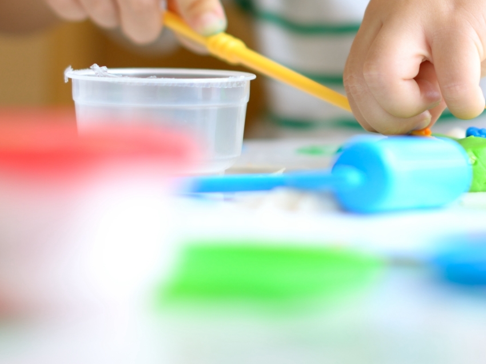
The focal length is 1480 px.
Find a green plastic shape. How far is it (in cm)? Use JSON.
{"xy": [267, 273], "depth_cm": 36.7}
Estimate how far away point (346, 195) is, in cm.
47.8
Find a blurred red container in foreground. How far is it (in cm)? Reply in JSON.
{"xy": [47, 208], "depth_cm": 33.3}
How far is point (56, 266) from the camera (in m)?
0.34
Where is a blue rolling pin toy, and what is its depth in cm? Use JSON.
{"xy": [370, 176], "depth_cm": 48.0}
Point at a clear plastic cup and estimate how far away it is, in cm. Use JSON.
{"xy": [170, 104], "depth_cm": 57.4}
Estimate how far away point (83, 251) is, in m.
0.34
